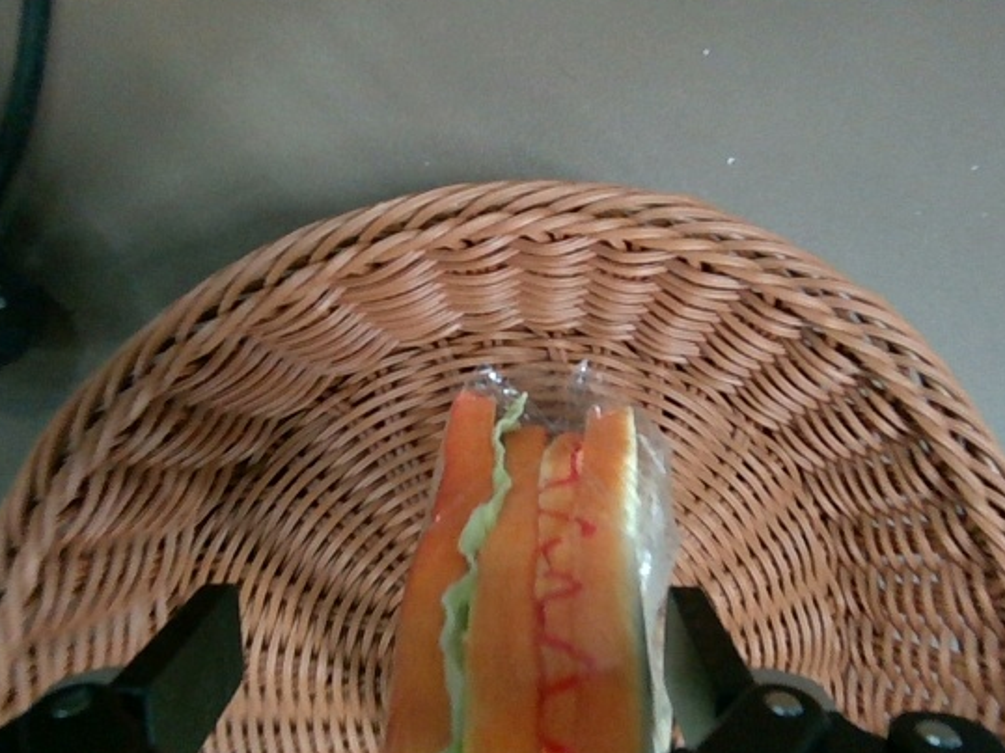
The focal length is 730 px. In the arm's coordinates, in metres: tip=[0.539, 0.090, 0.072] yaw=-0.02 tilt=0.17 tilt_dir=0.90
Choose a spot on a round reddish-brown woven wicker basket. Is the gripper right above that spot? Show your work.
Round reddish-brown woven wicker basket: pixel (524, 379)
Where the gripper would land: (458, 600)
Gap right in the image ≈ 0.023 m
Gap up in the image ≈ 0.047 m
Image right, in the arm's axes = (cos(yaw), sin(yaw)) = (cos(-0.02), sin(-0.02)) = (1.000, -0.020)
Image up, in the arm's axes = (-sin(yaw), cos(yaw)) = (0.020, 1.000)
Move = gap right * image right + gap up * image up = 0.023 * (1.000, -0.020) + 0.047 * (0.020, 1.000) = (0.024, 0.047) m
Target = tip + move = (0.539, 0.090) + (0.024, 0.047) = (0.563, 0.137) m
Length of the move = sqrt(0.024^2 + 0.047^2) = 0.053 m
Lined up (within 0.02 m)? 0.053 >= 0.02, so no
